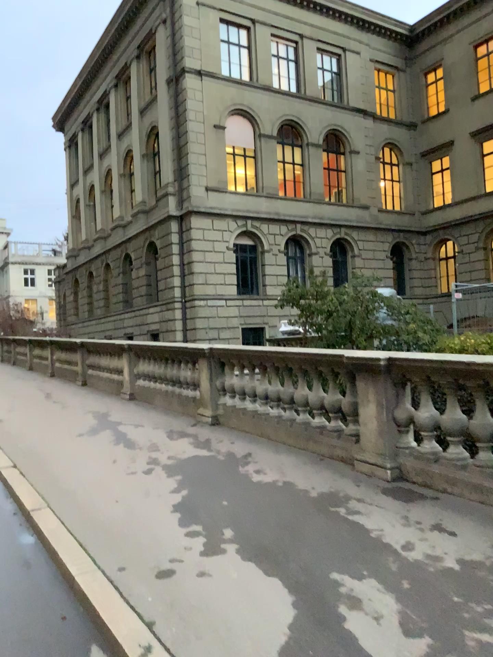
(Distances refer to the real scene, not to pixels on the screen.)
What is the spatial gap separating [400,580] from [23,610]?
202 cm

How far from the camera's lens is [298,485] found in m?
4.52

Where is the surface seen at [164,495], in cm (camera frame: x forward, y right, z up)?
(442, -65, -141)

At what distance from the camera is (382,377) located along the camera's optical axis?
15.5 ft

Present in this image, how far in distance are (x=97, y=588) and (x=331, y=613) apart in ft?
4.17

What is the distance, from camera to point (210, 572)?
3.10 metres

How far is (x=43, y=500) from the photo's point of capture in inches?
178

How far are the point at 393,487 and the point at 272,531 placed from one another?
1.23 meters

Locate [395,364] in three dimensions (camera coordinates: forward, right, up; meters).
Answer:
(4.61, 1.26, -0.36)

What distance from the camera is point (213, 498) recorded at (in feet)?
14.1

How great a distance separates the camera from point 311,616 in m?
2.62

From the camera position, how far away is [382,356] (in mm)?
4645

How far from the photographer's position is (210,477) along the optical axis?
15.8 feet

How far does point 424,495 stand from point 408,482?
0.89 ft

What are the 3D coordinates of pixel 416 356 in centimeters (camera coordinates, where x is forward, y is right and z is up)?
(441, 137, -29)

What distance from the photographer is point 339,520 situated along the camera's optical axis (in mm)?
3734
